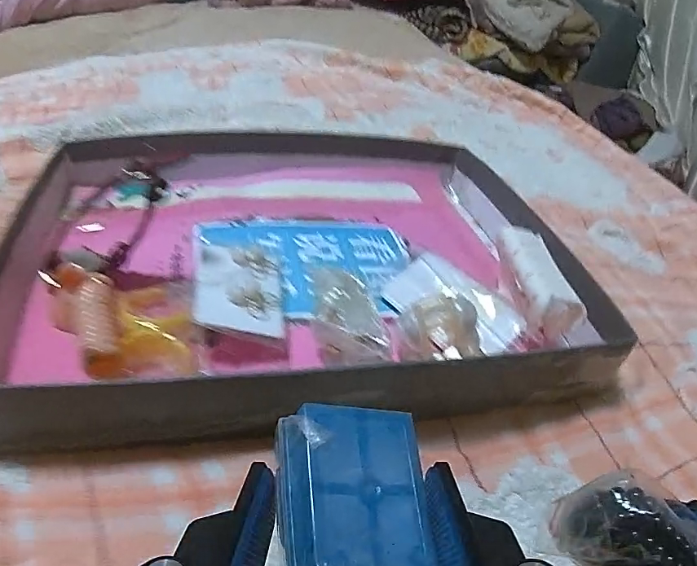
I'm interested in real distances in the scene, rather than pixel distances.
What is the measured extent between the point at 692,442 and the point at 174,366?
0.876 ft

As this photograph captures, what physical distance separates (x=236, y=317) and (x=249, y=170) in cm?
17.2

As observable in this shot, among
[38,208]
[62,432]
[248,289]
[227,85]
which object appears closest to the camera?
[62,432]

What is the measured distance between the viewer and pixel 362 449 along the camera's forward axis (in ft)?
0.345

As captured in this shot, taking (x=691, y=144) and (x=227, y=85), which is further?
(x=691, y=144)

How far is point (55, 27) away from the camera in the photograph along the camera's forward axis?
0.963 meters

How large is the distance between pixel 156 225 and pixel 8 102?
15.40 inches

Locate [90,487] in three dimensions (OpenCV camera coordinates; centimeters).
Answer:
(-9.4, 7.1, 15.3)

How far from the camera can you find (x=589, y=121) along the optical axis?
4.620ft

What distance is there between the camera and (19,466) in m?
0.152

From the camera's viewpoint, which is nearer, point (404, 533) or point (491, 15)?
point (404, 533)

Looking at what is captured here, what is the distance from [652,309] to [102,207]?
0.381 m

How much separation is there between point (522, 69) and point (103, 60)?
146.4 cm

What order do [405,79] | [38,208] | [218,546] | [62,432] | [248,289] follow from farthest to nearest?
[405,79]
[38,208]
[248,289]
[62,432]
[218,546]

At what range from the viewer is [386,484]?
0.330 ft

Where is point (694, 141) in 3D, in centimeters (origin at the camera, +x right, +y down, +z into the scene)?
(122.2, -55.8, 143.7)

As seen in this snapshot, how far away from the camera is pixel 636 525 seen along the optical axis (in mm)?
114

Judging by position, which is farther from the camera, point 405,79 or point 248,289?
point 405,79

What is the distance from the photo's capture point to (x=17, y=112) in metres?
0.437

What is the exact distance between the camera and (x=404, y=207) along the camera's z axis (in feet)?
1.177

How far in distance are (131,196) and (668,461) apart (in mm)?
362

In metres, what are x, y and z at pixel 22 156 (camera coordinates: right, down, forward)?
(-0.269, -0.116, 0.348)

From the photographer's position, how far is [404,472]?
4.10 inches
